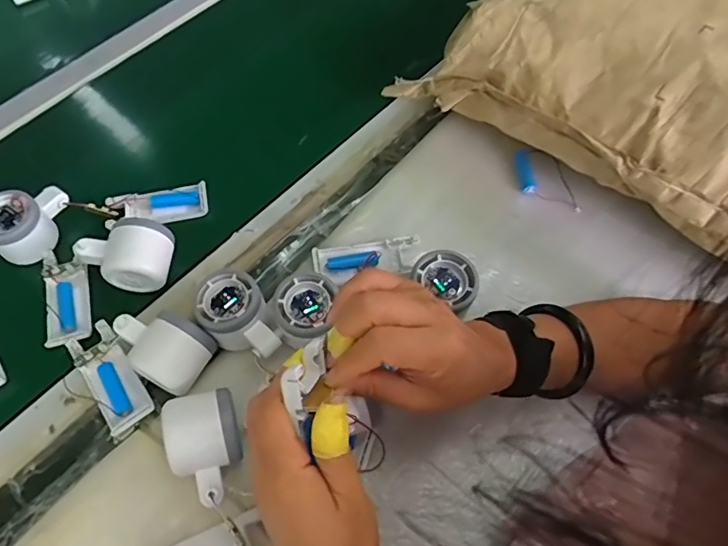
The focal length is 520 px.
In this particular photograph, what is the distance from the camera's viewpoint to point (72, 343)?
454 mm

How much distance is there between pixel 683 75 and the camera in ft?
1.35

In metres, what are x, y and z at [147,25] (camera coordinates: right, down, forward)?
(-0.290, -0.332, 0.674)

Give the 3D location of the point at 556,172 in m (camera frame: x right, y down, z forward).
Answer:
(0.198, -0.105, 0.550)

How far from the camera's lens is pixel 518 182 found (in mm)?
559

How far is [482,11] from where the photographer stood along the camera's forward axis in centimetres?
46.5

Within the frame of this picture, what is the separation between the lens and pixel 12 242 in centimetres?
47.1

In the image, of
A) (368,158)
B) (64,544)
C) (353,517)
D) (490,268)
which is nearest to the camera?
(353,517)

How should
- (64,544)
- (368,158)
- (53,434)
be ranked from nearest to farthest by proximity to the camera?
1. (64,544)
2. (53,434)
3. (368,158)

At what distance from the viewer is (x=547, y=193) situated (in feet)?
1.83

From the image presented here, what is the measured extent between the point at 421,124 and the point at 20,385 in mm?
484

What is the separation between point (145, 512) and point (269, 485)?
181mm

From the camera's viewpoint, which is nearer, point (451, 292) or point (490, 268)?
point (451, 292)

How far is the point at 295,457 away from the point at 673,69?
396 mm

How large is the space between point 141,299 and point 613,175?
45.0cm

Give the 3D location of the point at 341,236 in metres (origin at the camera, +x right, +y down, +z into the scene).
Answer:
(-0.024, -0.038, 0.531)

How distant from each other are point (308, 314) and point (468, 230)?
7.78 inches

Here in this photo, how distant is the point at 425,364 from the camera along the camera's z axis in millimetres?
294

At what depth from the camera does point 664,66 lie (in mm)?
411

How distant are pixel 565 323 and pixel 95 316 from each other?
412 millimetres

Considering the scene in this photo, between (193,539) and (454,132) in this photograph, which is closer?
(193,539)

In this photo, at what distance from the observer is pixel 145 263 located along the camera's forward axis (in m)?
0.46

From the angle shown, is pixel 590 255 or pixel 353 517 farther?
pixel 590 255
